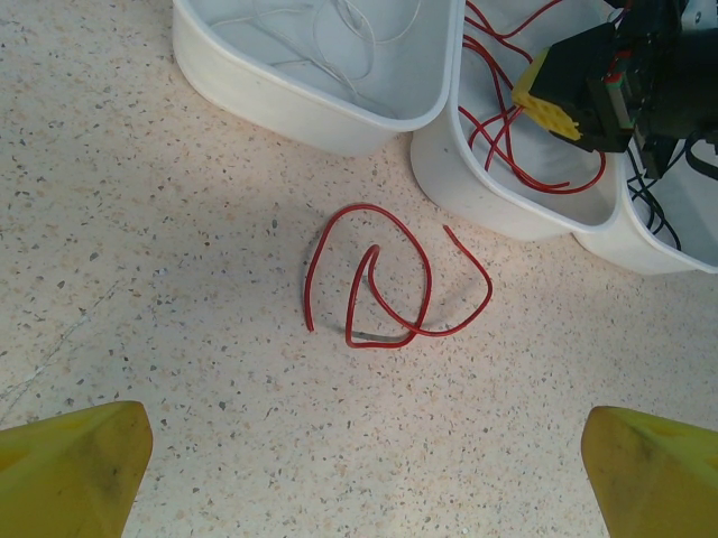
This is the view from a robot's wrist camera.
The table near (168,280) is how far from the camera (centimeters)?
22.4 centimeters
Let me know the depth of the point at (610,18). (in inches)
14.9 inches
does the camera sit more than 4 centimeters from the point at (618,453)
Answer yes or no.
Yes
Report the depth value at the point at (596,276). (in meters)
0.395 meters
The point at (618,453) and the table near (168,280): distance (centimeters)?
20.7 centimeters
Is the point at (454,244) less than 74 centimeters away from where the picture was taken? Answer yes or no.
Yes
